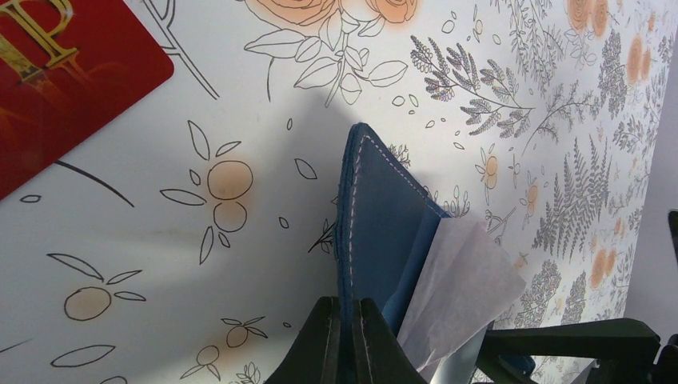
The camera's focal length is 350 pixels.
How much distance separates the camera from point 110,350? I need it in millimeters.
81 mm

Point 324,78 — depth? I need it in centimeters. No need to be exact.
11 cm

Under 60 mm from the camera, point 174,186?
no

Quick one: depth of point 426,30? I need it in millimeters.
134 mm

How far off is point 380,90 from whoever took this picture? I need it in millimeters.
123 mm

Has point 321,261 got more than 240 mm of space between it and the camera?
no

